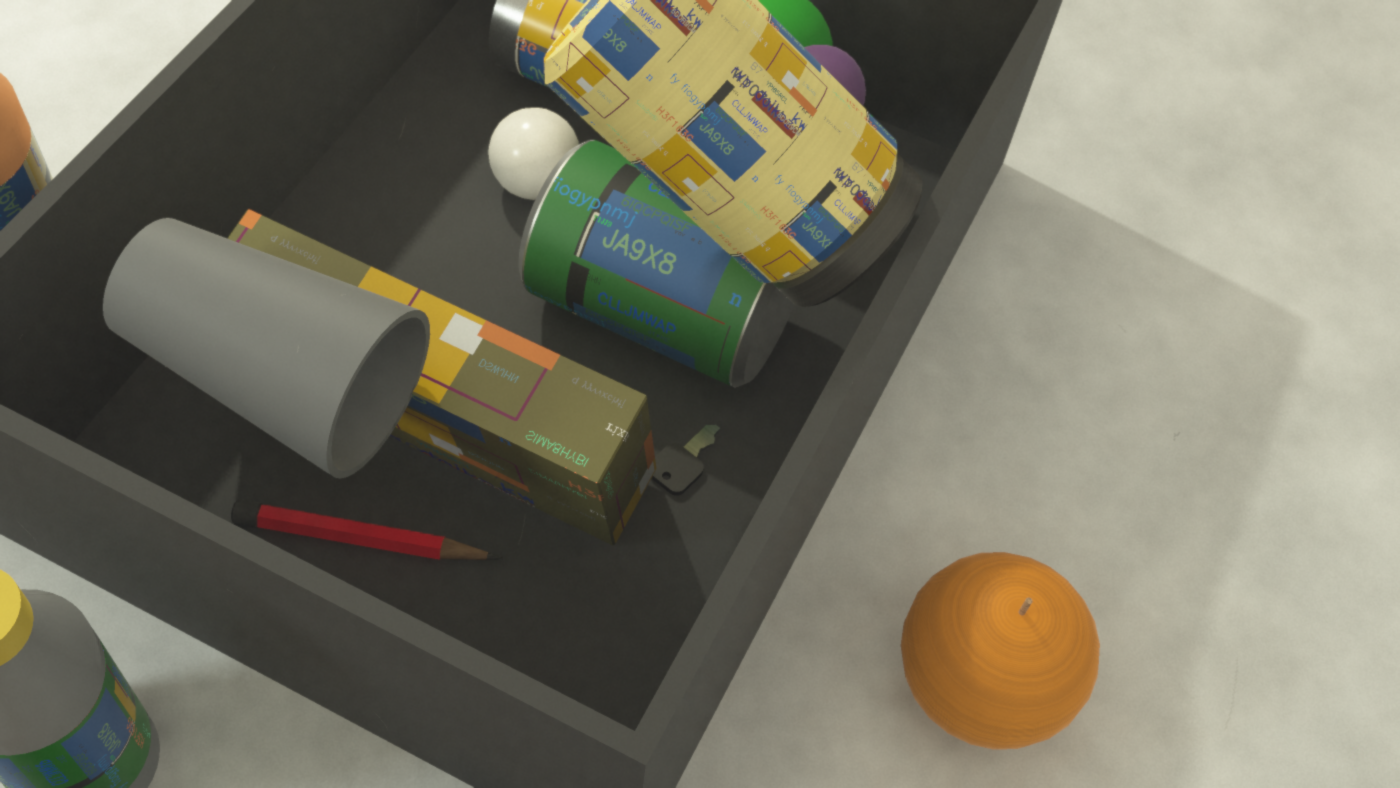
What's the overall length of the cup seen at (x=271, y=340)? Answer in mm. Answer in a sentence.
My estimate is 113 mm.
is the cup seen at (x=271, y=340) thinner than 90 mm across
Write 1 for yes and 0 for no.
1
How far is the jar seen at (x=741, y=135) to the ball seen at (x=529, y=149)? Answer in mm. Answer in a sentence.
I get 176 mm.
